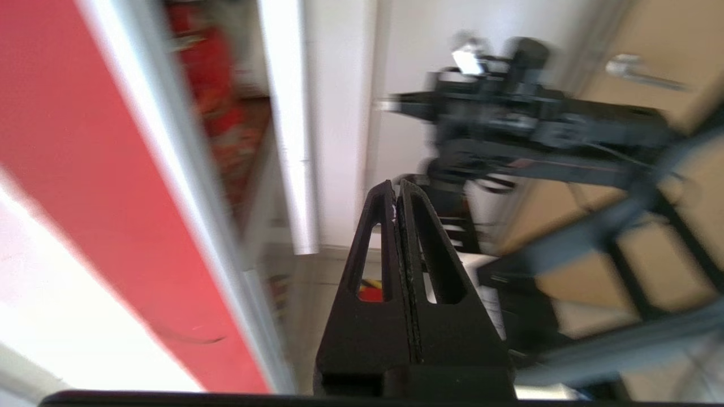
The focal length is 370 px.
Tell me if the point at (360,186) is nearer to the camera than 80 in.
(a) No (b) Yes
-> b
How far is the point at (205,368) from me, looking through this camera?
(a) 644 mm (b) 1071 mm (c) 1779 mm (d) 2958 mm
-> a
